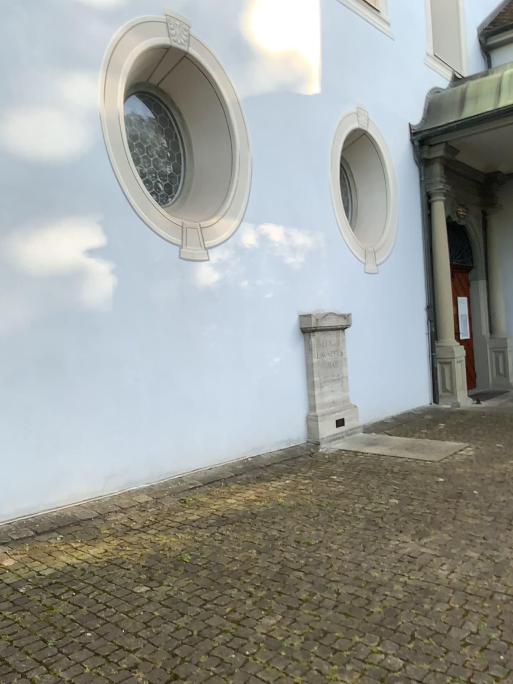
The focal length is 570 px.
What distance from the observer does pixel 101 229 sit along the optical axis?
16.0 ft

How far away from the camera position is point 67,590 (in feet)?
9.87

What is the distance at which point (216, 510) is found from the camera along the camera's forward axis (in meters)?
4.28

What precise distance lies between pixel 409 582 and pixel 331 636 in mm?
669

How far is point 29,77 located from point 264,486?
12.5ft

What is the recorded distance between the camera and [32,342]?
4.33 meters

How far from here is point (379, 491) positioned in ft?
15.1

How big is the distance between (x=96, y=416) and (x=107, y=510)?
2.60 feet

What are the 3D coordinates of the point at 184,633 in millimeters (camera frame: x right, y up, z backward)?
(-314, -1324, -2518)

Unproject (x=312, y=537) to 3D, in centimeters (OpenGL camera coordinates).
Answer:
(37, -130, -365)

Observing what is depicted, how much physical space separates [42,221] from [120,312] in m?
1.00

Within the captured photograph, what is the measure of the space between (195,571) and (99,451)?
1.86 m

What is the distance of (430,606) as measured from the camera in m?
2.67

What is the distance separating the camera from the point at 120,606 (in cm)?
281

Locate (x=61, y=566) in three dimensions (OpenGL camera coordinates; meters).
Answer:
(-1.13, -1.35, -3.32)

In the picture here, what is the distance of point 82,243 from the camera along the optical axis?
4711 mm

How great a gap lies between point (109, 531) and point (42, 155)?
2.89 meters

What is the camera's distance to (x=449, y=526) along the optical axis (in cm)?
372
